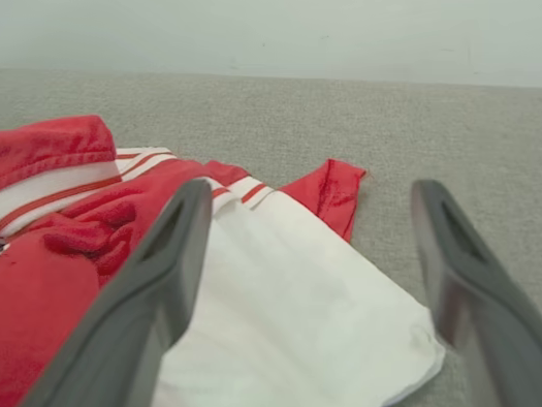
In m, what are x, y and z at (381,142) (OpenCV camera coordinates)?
(0.073, -0.040, 0.323)

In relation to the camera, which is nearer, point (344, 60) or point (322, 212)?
point (322, 212)

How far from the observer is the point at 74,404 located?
66 millimetres

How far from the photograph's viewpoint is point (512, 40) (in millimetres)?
524

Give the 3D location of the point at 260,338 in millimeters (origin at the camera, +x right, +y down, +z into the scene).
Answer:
(-3, 51, 195)

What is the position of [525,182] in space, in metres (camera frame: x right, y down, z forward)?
(0.150, -0.012, 0.285)

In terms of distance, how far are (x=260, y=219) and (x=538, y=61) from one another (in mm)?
460

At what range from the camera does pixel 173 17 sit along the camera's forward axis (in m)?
0.57

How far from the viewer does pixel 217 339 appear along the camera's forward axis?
7.56 inches

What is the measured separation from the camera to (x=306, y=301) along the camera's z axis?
208 mm

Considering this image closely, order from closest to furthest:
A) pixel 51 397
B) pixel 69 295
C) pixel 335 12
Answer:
pixel 51 397 → pixel 69 295 → pixel 335 12

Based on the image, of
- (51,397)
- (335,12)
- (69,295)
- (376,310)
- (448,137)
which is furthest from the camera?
(335,12)

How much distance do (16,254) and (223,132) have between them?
0.18m

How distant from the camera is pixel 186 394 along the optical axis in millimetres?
174

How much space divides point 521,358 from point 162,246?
0.199 ft

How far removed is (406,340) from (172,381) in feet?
0.29

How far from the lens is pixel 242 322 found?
19.8 cm

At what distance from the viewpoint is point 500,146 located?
0.32 metres

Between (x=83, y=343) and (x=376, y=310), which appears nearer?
(x=83, y=343)

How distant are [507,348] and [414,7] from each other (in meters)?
0.52

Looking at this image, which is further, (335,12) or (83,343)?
(335,12)

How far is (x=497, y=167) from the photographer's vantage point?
11.71 inches
